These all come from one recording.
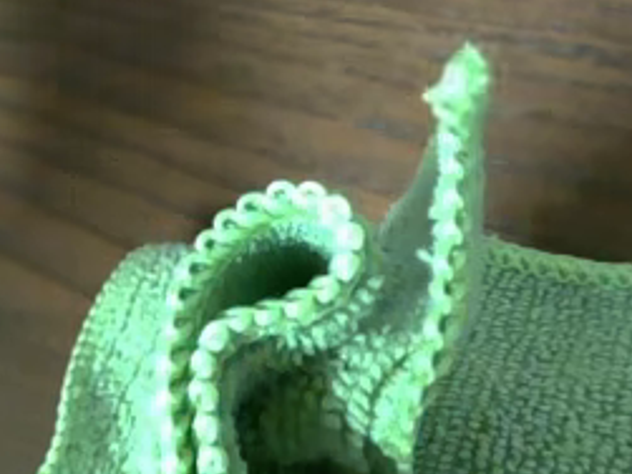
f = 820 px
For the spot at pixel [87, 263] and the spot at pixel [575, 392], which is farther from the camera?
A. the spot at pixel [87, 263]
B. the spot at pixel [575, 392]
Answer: A. the spot at pixel [87, 263]
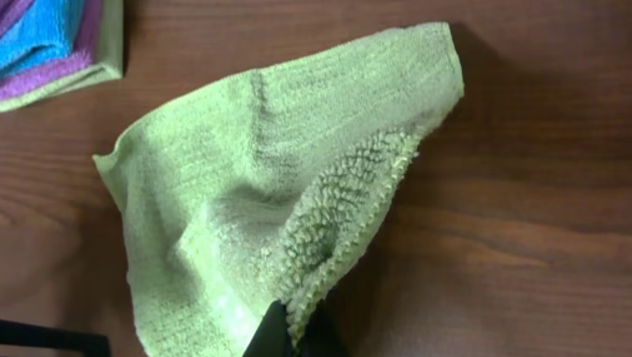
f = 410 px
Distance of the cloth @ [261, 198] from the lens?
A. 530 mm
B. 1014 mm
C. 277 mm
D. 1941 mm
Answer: C. 277 mm
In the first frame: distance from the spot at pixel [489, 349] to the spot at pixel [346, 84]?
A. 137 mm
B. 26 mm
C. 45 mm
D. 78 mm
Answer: D. 78 mm
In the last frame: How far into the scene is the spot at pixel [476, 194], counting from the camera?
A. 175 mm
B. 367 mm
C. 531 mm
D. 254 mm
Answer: D. 254 mm
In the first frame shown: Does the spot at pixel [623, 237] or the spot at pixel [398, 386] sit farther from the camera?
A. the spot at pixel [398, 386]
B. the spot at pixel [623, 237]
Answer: B. the spot at pixel [623, 237]
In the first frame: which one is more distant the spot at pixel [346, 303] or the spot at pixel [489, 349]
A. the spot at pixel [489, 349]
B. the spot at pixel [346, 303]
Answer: A. the spot at pixel [489, 349]
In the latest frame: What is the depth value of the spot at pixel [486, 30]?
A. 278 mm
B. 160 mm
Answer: A. 278 mm
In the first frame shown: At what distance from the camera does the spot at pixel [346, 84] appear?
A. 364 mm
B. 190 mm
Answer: B. 190 mm
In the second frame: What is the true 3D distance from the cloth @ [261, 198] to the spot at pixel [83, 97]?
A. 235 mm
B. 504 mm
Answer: A. 235 mm
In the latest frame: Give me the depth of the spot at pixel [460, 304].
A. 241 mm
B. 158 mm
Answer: A. 241 mm
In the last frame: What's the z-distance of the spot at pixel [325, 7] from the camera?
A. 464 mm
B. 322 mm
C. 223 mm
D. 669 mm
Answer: B. 322 mm
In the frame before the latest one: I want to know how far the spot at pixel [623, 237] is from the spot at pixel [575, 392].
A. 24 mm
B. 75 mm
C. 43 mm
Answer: C. 43 mm
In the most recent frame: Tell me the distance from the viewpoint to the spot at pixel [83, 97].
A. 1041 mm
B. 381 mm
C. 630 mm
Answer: B. 381 mm
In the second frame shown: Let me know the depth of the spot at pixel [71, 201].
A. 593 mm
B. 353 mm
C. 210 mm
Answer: B. 353 mm
